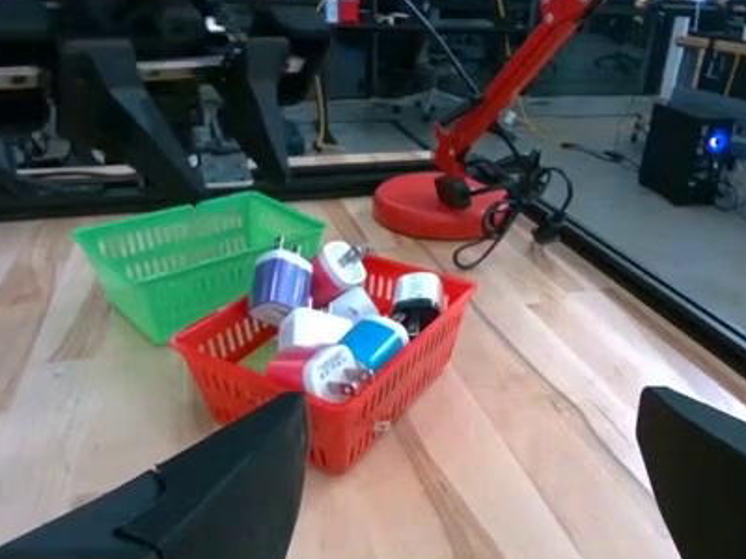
gap fingertips the red bin @ (366, 416) (cm) ... 20.0
